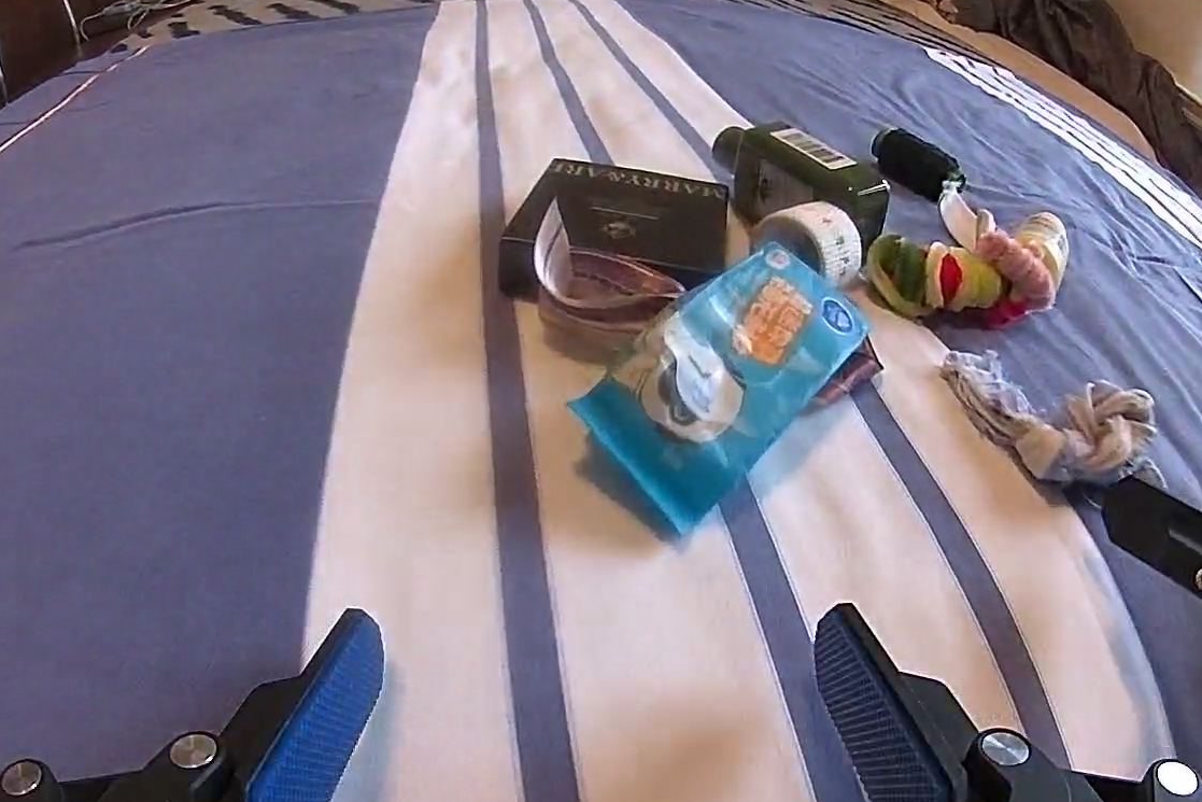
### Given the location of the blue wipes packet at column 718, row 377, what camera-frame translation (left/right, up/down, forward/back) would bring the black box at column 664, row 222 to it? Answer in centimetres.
right by 0.7 centimeters; down by 5.8 centimeters; back by 5.5 centimeters

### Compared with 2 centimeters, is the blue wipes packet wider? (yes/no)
yes

